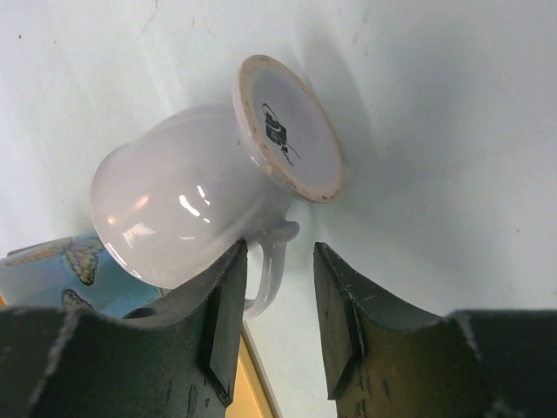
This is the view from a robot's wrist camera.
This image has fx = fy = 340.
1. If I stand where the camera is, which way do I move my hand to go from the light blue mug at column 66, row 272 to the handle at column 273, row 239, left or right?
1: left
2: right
2
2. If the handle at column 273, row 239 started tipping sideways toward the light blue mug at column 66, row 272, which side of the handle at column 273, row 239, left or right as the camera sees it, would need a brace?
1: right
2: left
2
